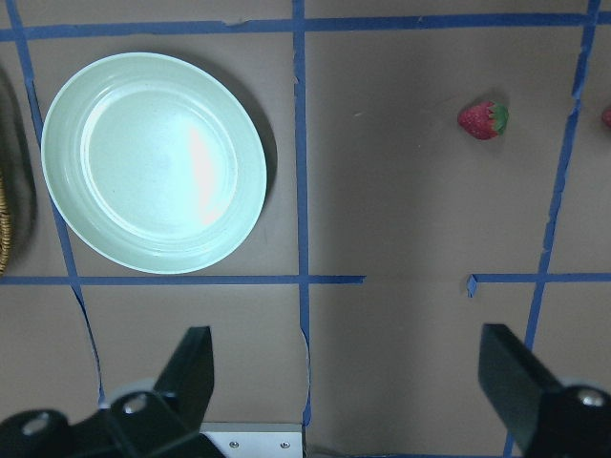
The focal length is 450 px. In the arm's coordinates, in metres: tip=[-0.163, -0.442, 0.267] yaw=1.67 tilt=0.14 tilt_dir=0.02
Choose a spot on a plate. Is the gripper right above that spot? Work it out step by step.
Plate: at (154, 159)
Spot straight below the gripper: (334, 169)
Offset right in the image ≈ -0.164 m
Offset up in the image ≈ 0.013 m
Image right, in the arm's axes = (cos(yaw), sin(yaw)) = (cos(1.67), sin(1.67)) = (-0.099, 0.995)
Image up, in the arm's axes = (-sin(yaw), cos(yaw)) = (-0.995, -0.099)
Move = offset right × image right + offset up × image up = -0.164 × (-0.099, 0.995) + 0.013 × (-0.995, -0.099) = (0.003, -0.164) m
Target = tip + move = (-0.163, -0.442) + (0.003, -0.164) = (-0.160, -0.606) m
Length of the move = √(0.003² + (-0.164)²) = 0.164 m
Lined up (within 0.02 m)? 0.164 ≥ 0.02, so no
